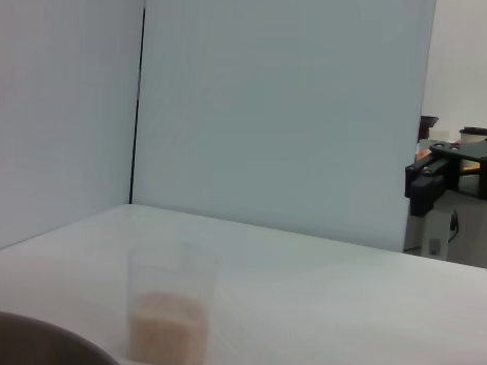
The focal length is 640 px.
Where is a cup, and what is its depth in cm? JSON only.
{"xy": [173, 277], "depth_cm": 49.5}
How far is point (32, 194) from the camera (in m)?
0.745
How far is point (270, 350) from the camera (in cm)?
51.9
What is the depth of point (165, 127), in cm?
94.6
